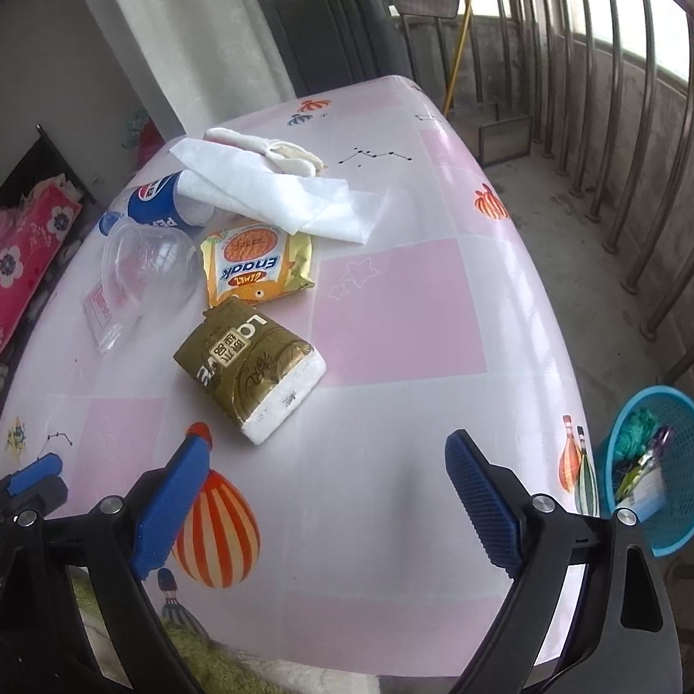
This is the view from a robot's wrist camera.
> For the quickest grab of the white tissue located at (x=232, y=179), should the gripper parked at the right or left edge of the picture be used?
Left
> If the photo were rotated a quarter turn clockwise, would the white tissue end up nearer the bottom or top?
Top
